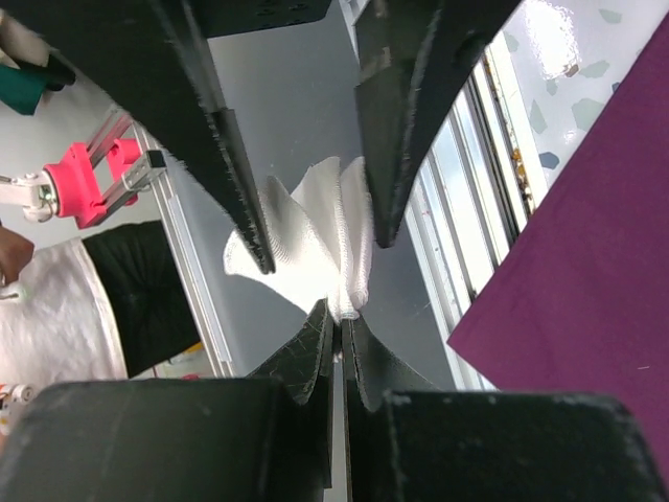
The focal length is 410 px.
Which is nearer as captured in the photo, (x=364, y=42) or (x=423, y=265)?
(x=364, y=42)

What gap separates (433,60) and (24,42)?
6.586 feet

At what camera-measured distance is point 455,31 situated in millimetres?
83

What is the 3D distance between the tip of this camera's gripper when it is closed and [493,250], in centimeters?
23.5

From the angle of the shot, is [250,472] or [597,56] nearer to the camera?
[250,472]

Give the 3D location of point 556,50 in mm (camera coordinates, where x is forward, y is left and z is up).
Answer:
(280, -147, 143)

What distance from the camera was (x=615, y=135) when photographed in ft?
0.874

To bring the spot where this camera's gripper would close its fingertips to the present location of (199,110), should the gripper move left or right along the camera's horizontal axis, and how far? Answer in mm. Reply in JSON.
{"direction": "left", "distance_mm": 29}

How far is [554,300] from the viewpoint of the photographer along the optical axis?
0.319 m

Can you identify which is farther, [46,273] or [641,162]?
[46,273]

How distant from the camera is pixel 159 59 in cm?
7.4

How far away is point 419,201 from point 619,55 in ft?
0.581

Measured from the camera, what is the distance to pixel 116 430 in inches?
1.22

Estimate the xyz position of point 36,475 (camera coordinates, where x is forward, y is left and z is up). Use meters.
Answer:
(0.029, 0.022, -0.016)

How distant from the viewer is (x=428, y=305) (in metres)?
0.400

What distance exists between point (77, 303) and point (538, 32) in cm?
95.3

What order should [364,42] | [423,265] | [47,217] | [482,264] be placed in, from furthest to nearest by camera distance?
[47,217] > [423,265] > [482,264] > [364,42]

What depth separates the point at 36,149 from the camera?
1.639 metres

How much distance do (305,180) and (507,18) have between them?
9.3 cm

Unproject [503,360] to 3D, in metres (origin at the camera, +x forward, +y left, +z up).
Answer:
(0.355, -0.139, -0.089)

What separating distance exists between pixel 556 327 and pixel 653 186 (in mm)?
123

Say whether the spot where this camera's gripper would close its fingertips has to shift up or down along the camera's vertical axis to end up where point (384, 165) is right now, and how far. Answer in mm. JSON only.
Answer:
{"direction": "up", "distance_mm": 46}

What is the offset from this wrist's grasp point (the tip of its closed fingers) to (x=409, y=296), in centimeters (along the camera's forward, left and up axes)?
(26.3, -6.8, -2.1)

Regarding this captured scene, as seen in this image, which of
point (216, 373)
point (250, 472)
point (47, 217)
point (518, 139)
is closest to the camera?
point (250, 472)

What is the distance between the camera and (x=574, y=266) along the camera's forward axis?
0.303 meters

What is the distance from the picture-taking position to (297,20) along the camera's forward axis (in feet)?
0.443

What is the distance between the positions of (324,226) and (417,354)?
311 millimetres
